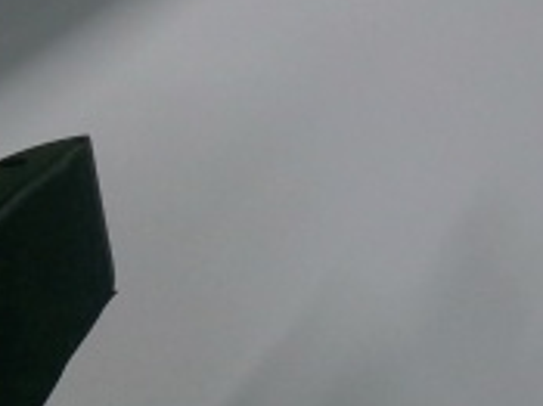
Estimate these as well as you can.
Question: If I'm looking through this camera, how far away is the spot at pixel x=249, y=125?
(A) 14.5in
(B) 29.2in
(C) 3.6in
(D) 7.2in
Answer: D

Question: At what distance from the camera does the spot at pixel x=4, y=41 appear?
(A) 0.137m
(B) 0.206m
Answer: B

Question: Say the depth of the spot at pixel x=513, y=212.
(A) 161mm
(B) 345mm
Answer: A

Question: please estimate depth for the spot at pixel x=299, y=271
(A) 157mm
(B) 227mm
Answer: A

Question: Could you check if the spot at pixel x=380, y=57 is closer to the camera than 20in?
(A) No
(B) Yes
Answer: B

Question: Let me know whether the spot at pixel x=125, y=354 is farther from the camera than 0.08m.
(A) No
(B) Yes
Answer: B

